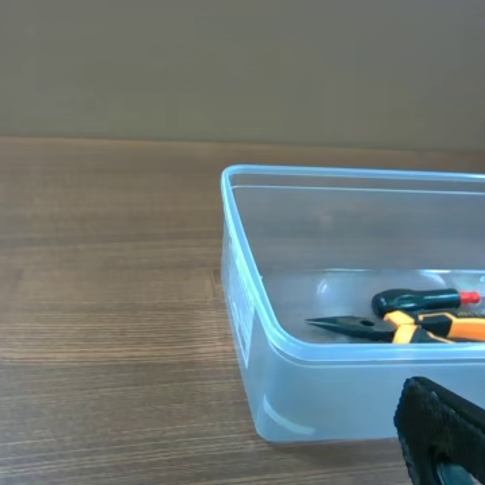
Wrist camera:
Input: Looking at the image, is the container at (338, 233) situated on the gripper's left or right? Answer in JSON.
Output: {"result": "right"}
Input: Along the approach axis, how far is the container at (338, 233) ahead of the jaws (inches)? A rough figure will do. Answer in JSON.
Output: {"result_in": 10}
